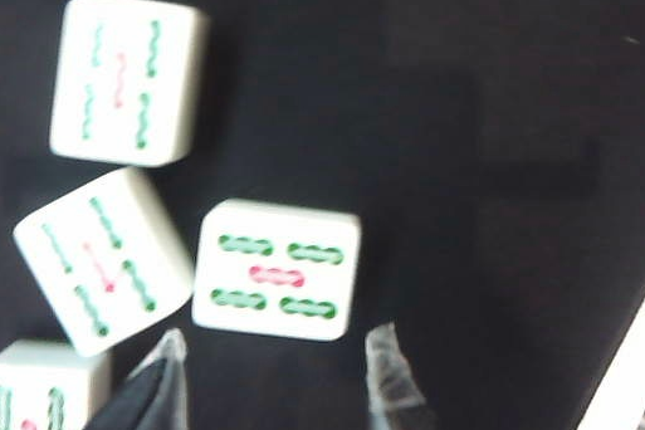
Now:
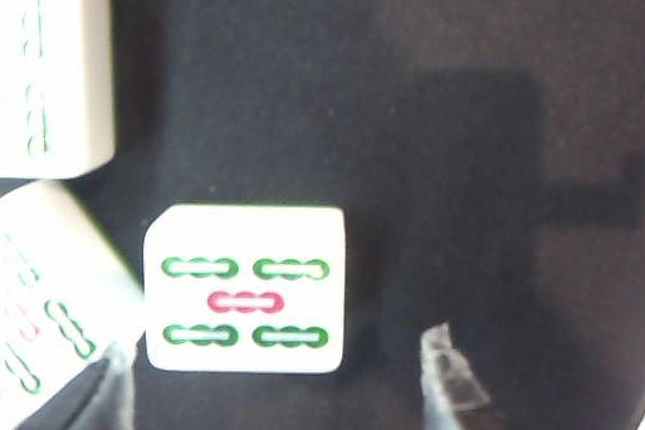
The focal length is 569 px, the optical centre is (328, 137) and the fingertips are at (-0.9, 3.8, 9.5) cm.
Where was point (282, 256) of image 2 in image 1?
[307, 243]
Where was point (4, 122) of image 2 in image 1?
[116, 121]
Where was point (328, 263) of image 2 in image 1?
[342, 252]
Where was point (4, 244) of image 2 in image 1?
[95, 214]
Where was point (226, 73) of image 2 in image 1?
[280, 95]
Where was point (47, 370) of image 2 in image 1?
[115, 318]
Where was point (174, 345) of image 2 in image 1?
[217, 305]
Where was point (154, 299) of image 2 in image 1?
[205, 267]
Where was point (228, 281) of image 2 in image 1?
[264, 258]
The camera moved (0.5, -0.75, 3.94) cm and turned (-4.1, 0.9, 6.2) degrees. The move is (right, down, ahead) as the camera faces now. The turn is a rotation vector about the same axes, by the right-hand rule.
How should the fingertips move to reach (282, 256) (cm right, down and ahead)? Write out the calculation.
Match in image 1: (307, 243)
Lens distortion: small
Without the rotation = (307, 243) rotated by (4.1, -0.9, -6.2) degrees = (308, 204)
Disparity in y = 204 − 256 = -52 px
Pixels from centre = 204 − 137 = 67 px
Depth = (focal length × move down − pixels from centre × move ahead) / disparity = (569 × (-0.75) − 67 × 3.94) / (-52) = (-426.75 − 263.98) / (-52) = -690.73 / (-52) = 13.3 cm
Right of the camera = (x − centre x) × depth / focal length = (282 − 328) × 13.3 / 569 = -1.1 cm
Down from the camera = (y − centre y) × depth / focal length = (256 − 137) × 13.3 / 569 = 2.8 cm
From the fingertips = (right, down, depth) − fingertips = (-1.1, 2.8, 13.3) − (-0.9, 3.8, 9.5) = (-0.2, -1.0, 3.8) cm
Would the fingertips close on that exact spot? no
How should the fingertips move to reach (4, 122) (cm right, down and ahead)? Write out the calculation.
Match in image 1: (116, 121)
Lens distortion: small
Without the rotation = (116, 121) rotated by (4.1, -0.9, -6.2) degrees = (102, 104)
Disparity in x = 102 − 4 = 98 px
Pixels from centre = 102 − 328 = -226 px
Depth = (focal length × move right − pixels from centre × move ahead) / disparity = (569 × 0.5 − (-226) × 3.94) / 98 = (284.5 − (-890.44)) / 98 = 1174.94 / 98 = 12.0 cm
Right of the camera = (x − centre x) × depth / focal length = (4 − 328) × 12.0 / 569 = -6.8 cm
Down from the camera = (y − centre y) × depth / focal length = (122 − 137) × 12.0 / 569 = -0.3 cm
From the fingertips = (right, down, depth) − fingertips = (-6.8, -0.3, 12.0) − (-0.9, 3.8, 9.5) = (-5.9, -4.1, 2.5) cm
Would the fingertips close on that exact spot? no
